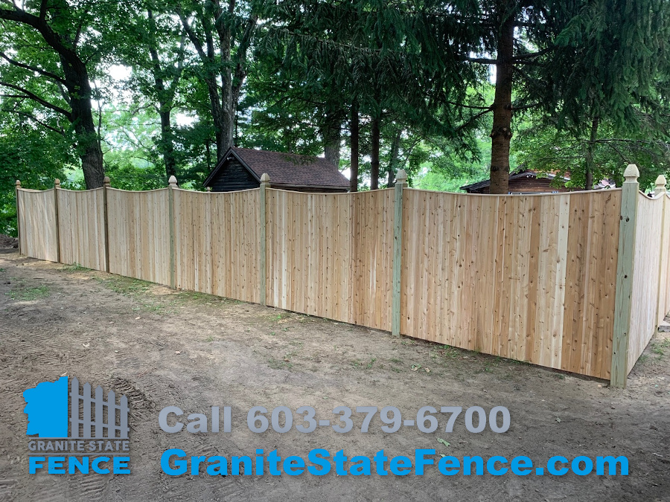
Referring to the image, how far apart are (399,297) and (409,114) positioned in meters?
2.95

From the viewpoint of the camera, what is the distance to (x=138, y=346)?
5.54 metres

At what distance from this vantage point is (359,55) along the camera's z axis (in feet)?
24.6

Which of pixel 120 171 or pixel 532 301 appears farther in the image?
pixel 120 171

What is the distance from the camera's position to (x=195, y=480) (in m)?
2.85

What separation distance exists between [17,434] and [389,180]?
19.9 meters

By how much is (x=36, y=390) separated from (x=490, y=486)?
3.59 metres

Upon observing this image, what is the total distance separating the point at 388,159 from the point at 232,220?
1321 cm

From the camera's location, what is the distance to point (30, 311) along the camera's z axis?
23.3 ft

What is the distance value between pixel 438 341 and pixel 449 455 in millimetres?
2511

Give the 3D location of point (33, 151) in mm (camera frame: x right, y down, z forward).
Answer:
(-9575, -3172, 15023)

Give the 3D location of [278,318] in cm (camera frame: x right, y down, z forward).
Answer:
(-84, 100, 696)

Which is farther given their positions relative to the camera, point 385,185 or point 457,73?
point 385,185

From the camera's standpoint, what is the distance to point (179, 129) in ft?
71.4

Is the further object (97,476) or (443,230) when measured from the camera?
(443,230)

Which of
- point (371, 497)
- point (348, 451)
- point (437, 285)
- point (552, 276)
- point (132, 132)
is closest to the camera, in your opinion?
point (371, 497)

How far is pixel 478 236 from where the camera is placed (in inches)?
205

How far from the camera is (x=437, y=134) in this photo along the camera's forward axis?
7.77m

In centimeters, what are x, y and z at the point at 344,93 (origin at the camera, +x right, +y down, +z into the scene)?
(16, -273, 819)

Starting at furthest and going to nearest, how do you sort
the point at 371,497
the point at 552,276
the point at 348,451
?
the point at 552,276 → the point at 348,451 → the point at 371,497

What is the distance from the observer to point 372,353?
17.8 ft

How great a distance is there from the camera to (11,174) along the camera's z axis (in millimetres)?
14602

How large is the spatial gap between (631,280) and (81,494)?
4541 mm
